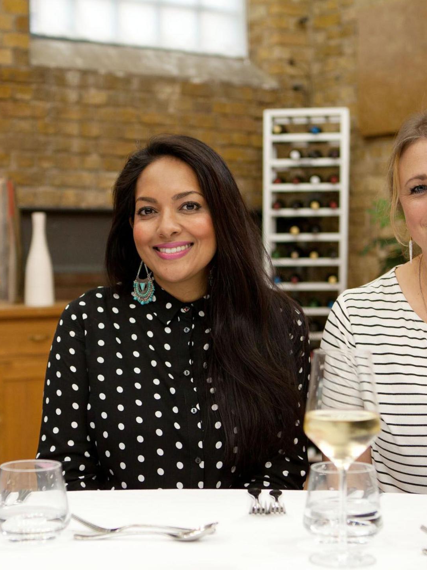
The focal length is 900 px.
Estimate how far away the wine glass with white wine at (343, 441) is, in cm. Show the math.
Edges: (341, 348), (341, 567)
Physical size across the view ~ 26.2 cm
Size in the image = 567 - 348 = 219 px
Distance from the camera = focal length * physical size / size in the image = 900 * 26.2 / 219 = 107.7 cm
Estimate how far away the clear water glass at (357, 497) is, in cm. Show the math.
Edges: (355, 461), (355, 543)
Physical size across the view ~ 10.6 cm
Size in the image = 543 - 461 = 82 px
Distance from the camera = focal length * physical size / size in the image = 900 * 10.6 / 82 = 116.3 cm
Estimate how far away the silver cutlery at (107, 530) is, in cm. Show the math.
Edges: (71, 514), (197, 528)
Physical size across the view ~ 17.9 cm
Size in the image = sqrt((197 - 71)**2 + (528 - 514)**2) = 127 px
Distance from the camera = focal length * physical size / size in the image = 900 * 17.9 / 127 = 126.9 cm
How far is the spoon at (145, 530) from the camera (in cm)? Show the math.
Edges: (73, 535), (214, 531)
Physical size across the view ~ 19.4 cm
Size in the image = sqrt((214 - 73)**2 + (535 - 531)**2) = 141 px
Distance from the camera = focal length * physical size / size in the image = 900 * 19.4 / 141 = 123.8 cm
